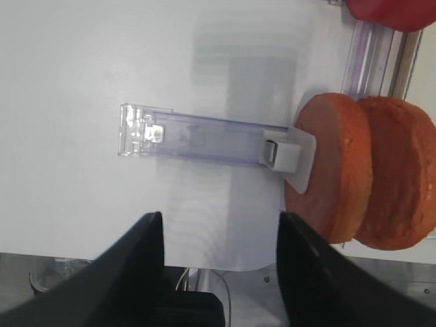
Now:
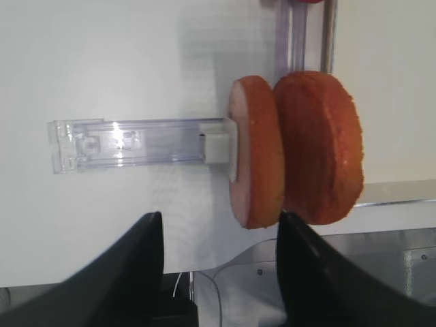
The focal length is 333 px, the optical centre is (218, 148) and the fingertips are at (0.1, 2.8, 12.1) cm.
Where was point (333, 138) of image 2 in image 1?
[420, 169]
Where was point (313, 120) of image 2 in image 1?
[397, 147]
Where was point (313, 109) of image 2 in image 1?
[399, 136]
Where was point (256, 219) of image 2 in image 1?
[332, 235]
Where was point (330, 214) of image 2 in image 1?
[400, 241]
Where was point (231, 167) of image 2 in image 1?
[300, 178]
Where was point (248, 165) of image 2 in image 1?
[331, 180]
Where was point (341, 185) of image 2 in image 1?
[421, 216]
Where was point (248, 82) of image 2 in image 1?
[338, 100]
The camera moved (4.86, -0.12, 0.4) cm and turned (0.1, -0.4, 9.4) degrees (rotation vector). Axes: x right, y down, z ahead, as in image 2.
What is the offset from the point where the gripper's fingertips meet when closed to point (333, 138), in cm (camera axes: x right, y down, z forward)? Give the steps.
In image 1: (420, 169)
Lens distortion: small
Corrected for the turn = (420, 169) rotated by (-0.1, 0.4, -9.4) degrees = (424, 136)
Shift in x = 424 - 333 = 91 px
Pixels from centre = 424 - 218 = 206 px
Depth = (focal length * move right - pixels from centre * move ahead) / shift = (333 * 4.86 - 206 * 0.4) / 91 = (1618.38 - 82.4) / 91 = 1535.98 / 91 = 16.9 cm
Right of the camera = (x - centre x) * depth / focal length = (333 - 218) * 16.9 / 333 = 5.8 cm
Down from the camera = (y - centre y) * depth / focal length = (138 - 148) * 16.9 / 333 = -0.5 cm
From the fingertips = (right, down, depth) - fingertips = (5.8, -0.5, 16.9) - (0.1, 2.8, 12.1) = (5.7, -3.3, 4.8) cm
Between the fingers? no
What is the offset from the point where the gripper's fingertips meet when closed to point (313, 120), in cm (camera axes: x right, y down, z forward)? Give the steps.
In image 1: (397, 147)
Lens distortion: small
Corrected for the turn = (397, 147) rotated by (-0.1, 0.4, -9.4) degrees = (397, 118)
Shift in x = 397 - 313 = 84 px
Pixels from centre = 397 - 218 = 179 px
Depth = (focal length * move right - pixels from centre * move ahead) / shift = (333 * 4.86 - 179 * 0.4) / 84 = (1618.38 - 71.6) / 84 = 1546.78 / 84 = 18.4 cm
Right of the camera = (x - centre x) * depth / focal length = (313 - 218) * 18.4 / 333 = 5.2 cm
Down from the camera = (y - centre y) * depth / focal length = (120 - 148) * 18.4 / 333 = -1.5 cm
From the fingertips = (right, down, depth) - fingertips = (5.2, -1.5, 18.4) - (0.1, 2.8, 12.1) = (5.1, -4.3, 6.3) cm
Between the fingers? no
